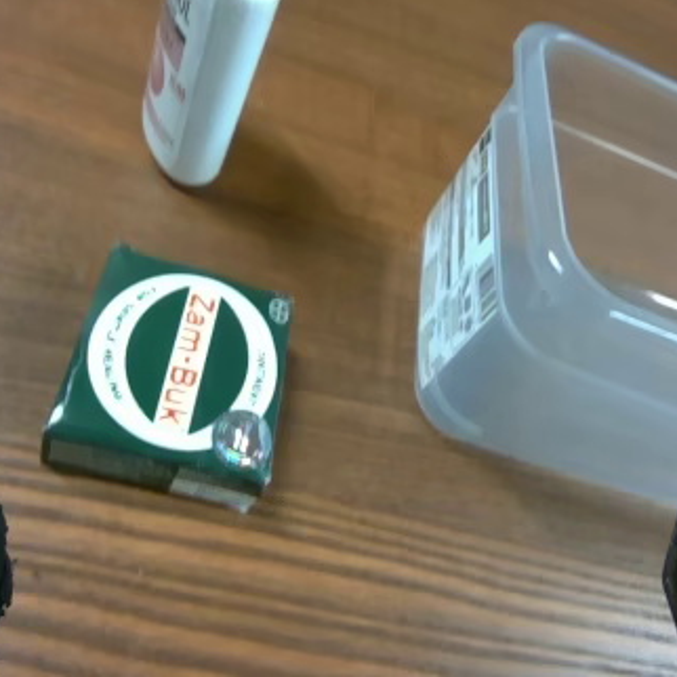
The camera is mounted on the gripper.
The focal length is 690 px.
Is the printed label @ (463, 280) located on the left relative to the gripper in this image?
No.

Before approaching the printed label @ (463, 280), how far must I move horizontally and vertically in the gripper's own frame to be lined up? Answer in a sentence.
The alignment correction needed for the printed label @ (463, 280) in the tool frame is 42 mm to the right and 26 mm down.

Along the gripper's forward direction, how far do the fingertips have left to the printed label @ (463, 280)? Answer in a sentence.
The axial distance from the jaws to the printed label @ (463, 280) is 144 mm.

